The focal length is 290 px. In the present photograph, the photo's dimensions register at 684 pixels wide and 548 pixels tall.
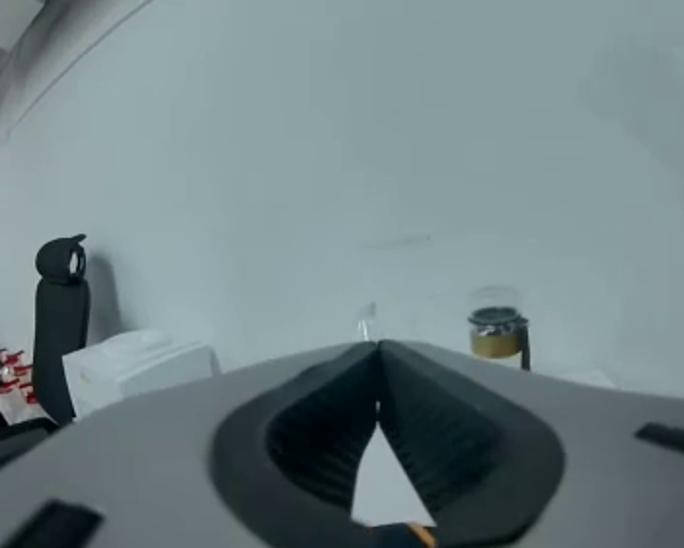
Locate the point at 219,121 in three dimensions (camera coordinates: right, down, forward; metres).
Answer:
(-0.349, -0.400, 0.713)

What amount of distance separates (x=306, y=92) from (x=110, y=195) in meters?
0.858

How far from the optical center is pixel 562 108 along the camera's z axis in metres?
0.429

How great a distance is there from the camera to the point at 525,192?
0.490 m

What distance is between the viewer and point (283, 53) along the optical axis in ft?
2.027

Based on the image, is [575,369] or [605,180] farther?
[575,369]

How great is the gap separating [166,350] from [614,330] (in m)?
1.008

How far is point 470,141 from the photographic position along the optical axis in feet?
1.669

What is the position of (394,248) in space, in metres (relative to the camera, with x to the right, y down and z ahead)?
(0.107, -0.050, 0.598)

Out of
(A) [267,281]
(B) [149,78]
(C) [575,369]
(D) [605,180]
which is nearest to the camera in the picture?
(D) [605,180]

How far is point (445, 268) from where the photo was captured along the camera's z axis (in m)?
0.569

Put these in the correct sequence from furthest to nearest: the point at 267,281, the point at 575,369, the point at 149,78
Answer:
the point at 149,78, the point at 267,281, the point at 575,369

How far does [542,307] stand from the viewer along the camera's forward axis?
1.688 feet

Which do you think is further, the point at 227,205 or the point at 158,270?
the point at 158,270

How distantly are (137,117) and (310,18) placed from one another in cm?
71.3

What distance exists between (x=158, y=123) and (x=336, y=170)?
2.184 ft

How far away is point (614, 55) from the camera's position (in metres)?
0.355

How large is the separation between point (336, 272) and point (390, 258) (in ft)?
0.409

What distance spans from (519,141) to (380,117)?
0.296 meters

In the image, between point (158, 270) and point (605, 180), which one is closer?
point (605, 180)

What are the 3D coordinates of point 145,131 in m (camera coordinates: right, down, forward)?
(-0.683, -0.441, 0.831)

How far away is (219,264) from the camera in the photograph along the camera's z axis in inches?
30.10

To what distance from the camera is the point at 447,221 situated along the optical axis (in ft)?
1.814
